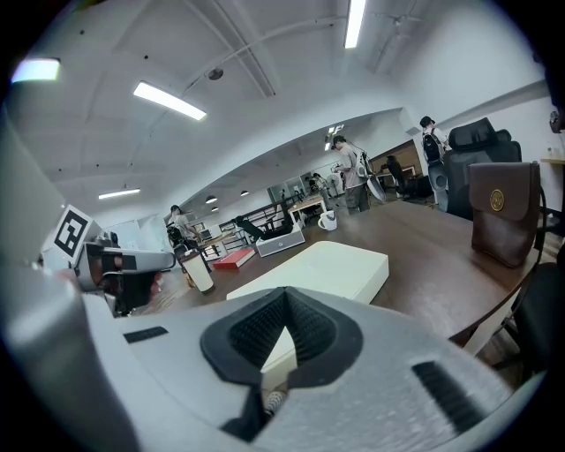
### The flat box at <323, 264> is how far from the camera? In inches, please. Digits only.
11.8

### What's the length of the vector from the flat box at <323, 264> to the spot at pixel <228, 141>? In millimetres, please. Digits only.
3555

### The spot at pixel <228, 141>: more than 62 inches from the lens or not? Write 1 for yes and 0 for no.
1

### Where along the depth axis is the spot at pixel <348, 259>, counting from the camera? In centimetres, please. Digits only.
27.7

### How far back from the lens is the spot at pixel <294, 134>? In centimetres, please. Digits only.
251.4

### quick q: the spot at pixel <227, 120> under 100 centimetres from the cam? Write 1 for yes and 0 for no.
0

